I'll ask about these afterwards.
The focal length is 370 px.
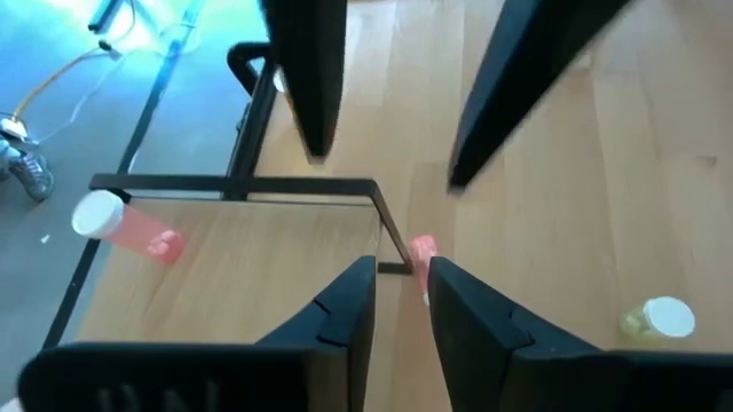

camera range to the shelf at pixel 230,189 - 0.24m
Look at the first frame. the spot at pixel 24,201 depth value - 1.78m
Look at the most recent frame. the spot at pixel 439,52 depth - 0.49m
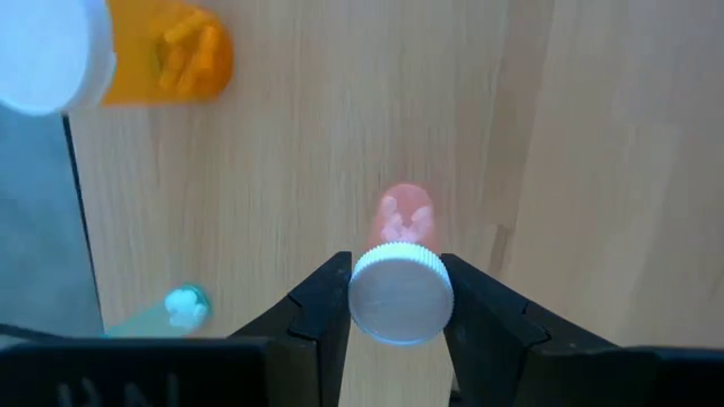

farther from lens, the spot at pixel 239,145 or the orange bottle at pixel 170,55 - the spot at pixel 239,145
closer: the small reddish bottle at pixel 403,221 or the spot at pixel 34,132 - the small reddish bottle at pixel 403,221
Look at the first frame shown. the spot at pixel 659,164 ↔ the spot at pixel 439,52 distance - 0.28m
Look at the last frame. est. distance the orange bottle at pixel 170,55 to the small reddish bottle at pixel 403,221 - 0.11m
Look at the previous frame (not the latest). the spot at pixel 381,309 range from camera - 0.36m
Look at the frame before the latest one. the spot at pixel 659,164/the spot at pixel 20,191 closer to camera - the spot at pixel 659,164
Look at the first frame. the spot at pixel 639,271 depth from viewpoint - 0.32m
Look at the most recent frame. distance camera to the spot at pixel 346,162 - 0.16m
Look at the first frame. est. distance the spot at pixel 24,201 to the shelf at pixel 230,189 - 2.21m
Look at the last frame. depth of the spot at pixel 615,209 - 0.26m
